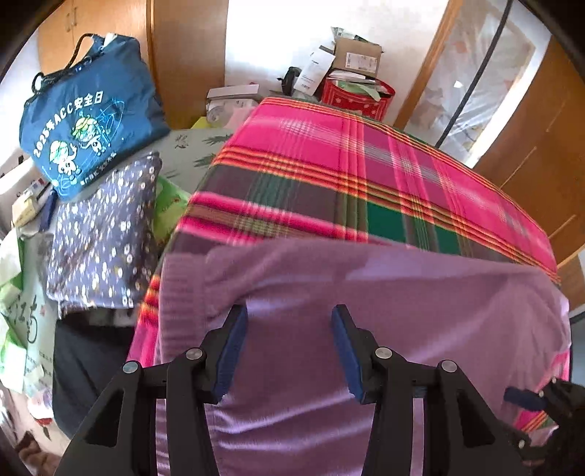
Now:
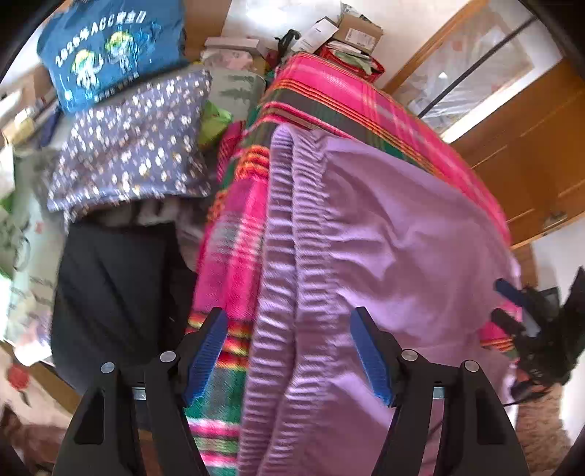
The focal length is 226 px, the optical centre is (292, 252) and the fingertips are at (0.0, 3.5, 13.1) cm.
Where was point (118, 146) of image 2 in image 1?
[84, 249]
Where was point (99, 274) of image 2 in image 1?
[78, 367]
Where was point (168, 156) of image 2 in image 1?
[110, 271]
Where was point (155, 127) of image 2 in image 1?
[101, 236]
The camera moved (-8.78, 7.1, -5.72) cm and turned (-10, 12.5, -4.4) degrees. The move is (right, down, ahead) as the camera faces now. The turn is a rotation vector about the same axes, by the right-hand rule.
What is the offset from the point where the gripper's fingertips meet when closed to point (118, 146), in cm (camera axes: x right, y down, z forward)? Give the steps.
Same point in image 1: (84, 249)
Lens distortion: too large to triangulate
Depth ≈ 18.0 cm
Right of the camera ≈ -19.9 cm
Down from the camera ≈ -12.1 cm
Offset = (right, down, depth) - fingertips = (-19.9, -12.1, 18.0) - (0.0, 3.5, 13.1) = (-19.9, -15.6, 4.9) cm
Would closing now pinch that exact spot? no
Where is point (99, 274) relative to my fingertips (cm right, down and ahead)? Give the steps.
Same point in image 1: (78, 367)
Lens distortion: too large to triangulate
Depth ≈ 16.0 cm
Right of the camera ≈ -18.7 cm
Down from the camera ≈ 2.2 cm
Offset = (right, down, depth) - fingertips = (-18.7, 2.2, 16.0) - (0.0, 3.5, 13.1) = (-18.7, -1.3, 2.9) cm
Would closing now pinch that exact spot? no
